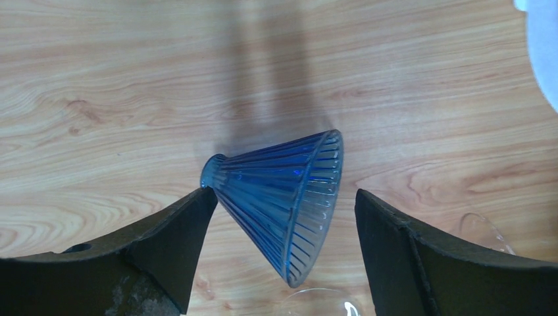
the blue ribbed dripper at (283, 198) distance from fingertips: 0.017 m.
